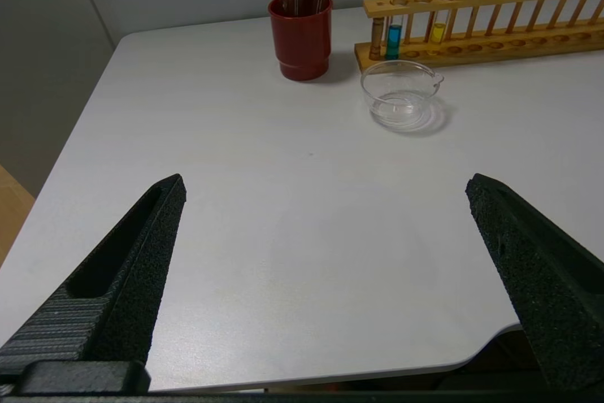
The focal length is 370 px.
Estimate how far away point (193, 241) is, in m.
0.34
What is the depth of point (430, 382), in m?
0.26
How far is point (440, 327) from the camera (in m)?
0.27
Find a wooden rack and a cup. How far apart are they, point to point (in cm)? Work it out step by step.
Wooden rack: pixel (534, 39), depth ≈ 48.8 cm
Cup: pixel (303, 33), depth ≈ 44.7 cm
Gap across the image ≈ 31.4 cm
Depth gap = 48.8 − 44.7 = 4.1 cm
Distance = √(gap across the image² + depth gap²) = √(31.4² + 4.1²) = 31.7 cm
